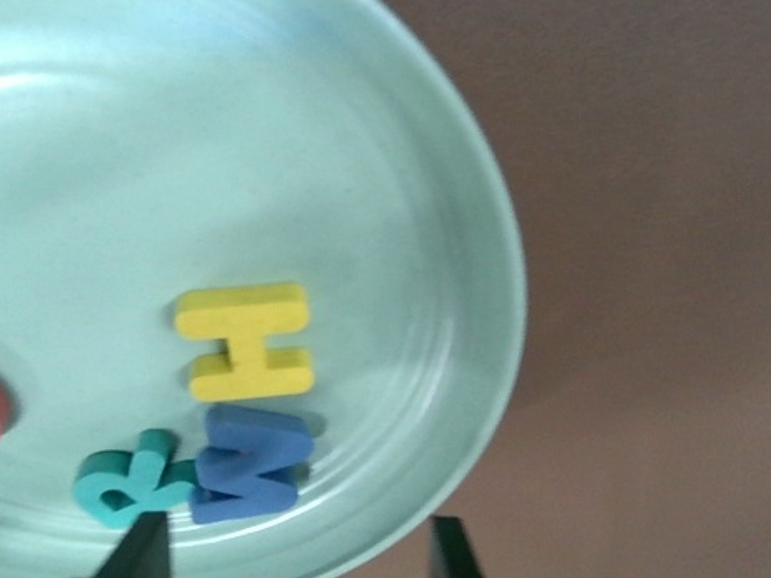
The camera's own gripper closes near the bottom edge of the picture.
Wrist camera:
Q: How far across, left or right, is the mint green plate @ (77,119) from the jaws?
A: 0.04 m left
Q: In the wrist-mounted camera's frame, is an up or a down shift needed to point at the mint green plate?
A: up
